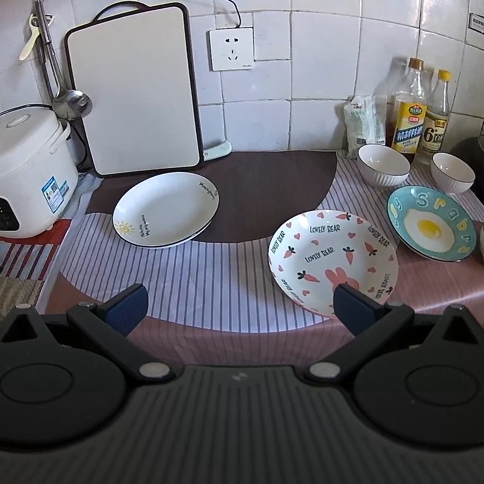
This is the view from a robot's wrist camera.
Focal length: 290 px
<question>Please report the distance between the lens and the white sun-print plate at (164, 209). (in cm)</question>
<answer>That's 53.6 centimetres.</answer>
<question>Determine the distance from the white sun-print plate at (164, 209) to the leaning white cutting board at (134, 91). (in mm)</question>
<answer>Estimated: 260 millimetres.</answer>
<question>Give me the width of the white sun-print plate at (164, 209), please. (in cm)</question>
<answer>20.0 centimetres, roughly.</answer>
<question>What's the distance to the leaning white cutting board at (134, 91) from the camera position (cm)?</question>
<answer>Depth: 52.8 centimetres.</answer>
